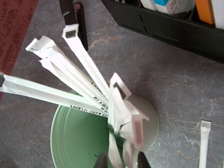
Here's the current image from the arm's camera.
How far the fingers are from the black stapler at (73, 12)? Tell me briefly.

The gap is 36 cm.

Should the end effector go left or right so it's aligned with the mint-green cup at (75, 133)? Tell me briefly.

My answer: left.

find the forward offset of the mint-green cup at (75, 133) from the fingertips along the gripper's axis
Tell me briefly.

Estimated 8 cm.

